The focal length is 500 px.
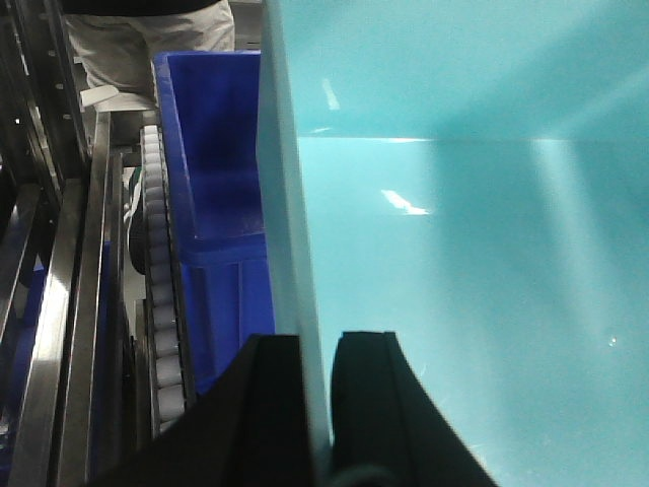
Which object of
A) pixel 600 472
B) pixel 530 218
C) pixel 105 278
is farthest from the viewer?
pixel 105 278

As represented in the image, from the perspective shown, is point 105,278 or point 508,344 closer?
point 508,344

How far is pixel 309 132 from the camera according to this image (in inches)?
10.16

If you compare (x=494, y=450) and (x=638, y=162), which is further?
(x=638, y=162)

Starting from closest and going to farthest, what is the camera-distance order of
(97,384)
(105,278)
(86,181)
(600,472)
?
1. (600,472)
2. (97,384)
3. (105,278)
4. (86,181)

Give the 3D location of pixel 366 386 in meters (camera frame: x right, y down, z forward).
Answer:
(0.010, 0.030, 0.091)

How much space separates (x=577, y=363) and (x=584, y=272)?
0.148 feet

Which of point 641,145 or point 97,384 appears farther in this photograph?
point 97,384

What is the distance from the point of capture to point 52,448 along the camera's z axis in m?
0.397

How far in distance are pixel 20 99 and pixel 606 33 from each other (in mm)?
660

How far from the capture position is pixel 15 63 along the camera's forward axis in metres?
0.620

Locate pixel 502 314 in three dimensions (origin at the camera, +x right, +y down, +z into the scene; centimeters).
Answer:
(8.6, 4.2, 22.8)

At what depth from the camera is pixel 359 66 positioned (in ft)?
0.803

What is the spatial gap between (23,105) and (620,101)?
26.32 inches

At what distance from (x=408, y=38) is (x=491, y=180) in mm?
83

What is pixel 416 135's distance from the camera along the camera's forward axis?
258 millimetres

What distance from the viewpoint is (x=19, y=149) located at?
2.198ft

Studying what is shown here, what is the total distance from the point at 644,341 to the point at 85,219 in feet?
2.098

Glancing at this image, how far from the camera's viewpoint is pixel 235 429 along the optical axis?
0.259ft

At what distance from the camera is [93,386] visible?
45.2cm

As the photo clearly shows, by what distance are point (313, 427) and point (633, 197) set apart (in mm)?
256

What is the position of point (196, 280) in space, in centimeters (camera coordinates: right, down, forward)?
(-9.3, 4.7, 39.9)

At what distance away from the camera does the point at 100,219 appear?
0.677 meters
